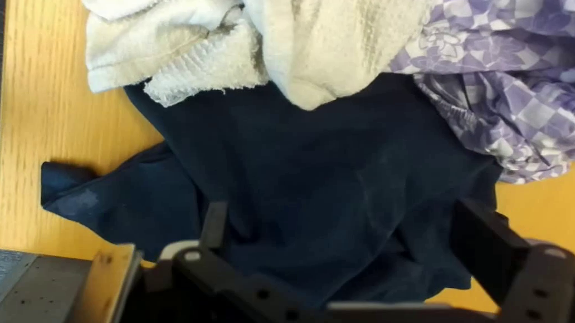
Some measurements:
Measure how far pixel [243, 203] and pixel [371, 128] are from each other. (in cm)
10.6 cm
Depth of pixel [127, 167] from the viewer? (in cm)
29.4 cm
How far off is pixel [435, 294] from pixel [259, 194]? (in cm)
17.5 cm
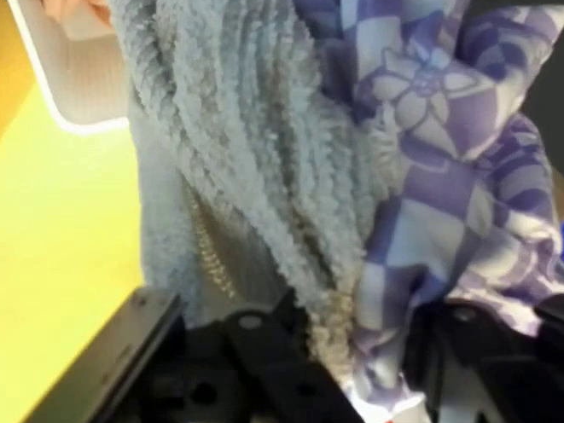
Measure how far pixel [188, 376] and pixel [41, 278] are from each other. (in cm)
71.1 cm
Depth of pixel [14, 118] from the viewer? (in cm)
64.0 cm
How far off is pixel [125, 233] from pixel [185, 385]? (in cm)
67.2 cm
